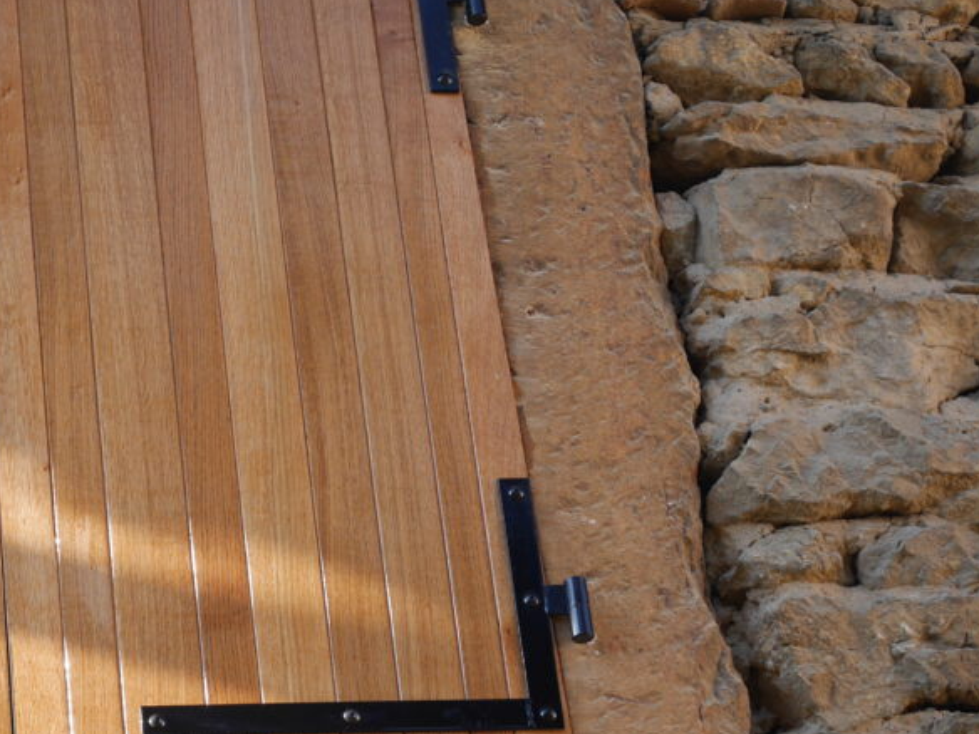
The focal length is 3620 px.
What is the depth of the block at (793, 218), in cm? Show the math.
Opposite edges: (687, 198), (897, 198)
Actual size ≈ 27.2 cm
Apparent size = 897 - 687 = 210 px
Depth = focal length · actual size / apparent size = 3620 · 27.2 / 210 = 468.9 cm
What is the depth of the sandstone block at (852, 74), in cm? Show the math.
Opposite edges: (794, 64), (907, 82)
Actual size ≈ 14.0 cm
Apparent size = √((907 - 794)² + (82 - 64)²) = 114 px
Depth = focal length · actual size / apparent size = 3620 · 14.0 / 114 = 444.6 cm
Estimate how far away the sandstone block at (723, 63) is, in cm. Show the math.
Opposite edges: (645, 72), (789, 61)
Actual size ≈ 17.5 cm
Apparent size = √((789 - 645)² + (72 - 61)²) = 144 px
Depth = focal length · actual size / apparent size = 3620 · 17.5 / 144 = 439.9 cm
